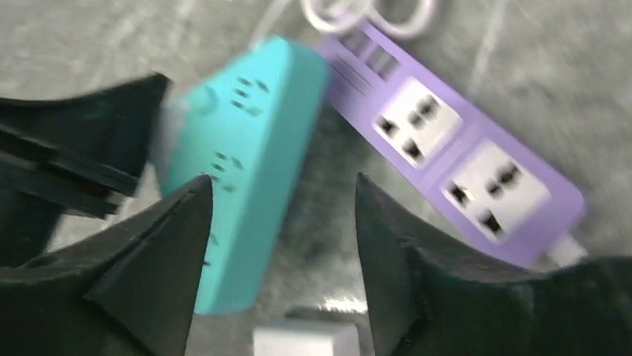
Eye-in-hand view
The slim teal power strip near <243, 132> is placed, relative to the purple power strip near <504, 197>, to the left in this shot.
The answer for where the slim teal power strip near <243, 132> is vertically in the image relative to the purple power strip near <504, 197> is up.
